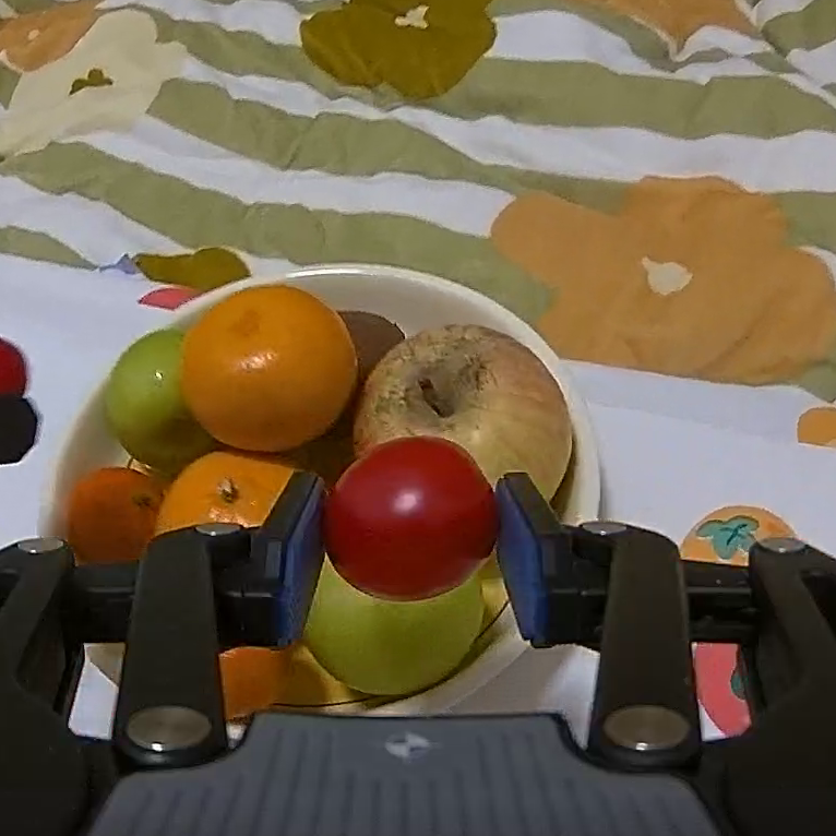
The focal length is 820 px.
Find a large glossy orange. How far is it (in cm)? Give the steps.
Location: (266, 373)
Endpoints: (181, 368), (357, 368)
Apparent span = 357 - 181 = 176 px
True span ≈ 5.8 cm
Distance = focal length * true span / apparent span = 820 * 5.8 / 176 = 27.0 cm
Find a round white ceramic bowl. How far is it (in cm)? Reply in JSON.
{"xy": [418, 300], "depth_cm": 33.2}
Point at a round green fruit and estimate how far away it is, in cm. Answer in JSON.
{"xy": [375, 645], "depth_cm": 20.9}
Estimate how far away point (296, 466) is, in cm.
25.8
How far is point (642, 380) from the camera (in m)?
0.35
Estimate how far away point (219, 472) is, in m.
0.25
